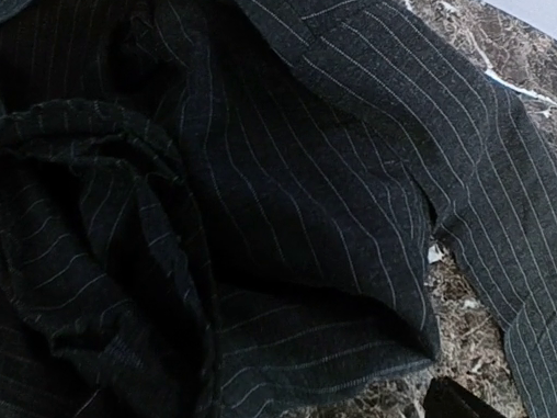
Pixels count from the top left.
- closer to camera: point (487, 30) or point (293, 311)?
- Point (293, 311)
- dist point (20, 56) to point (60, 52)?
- ~0.9 in
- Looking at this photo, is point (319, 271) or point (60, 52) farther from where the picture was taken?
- Point (60, 52)
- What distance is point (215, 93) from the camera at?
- ~5.9 in
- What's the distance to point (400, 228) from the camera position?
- ~5.7 in
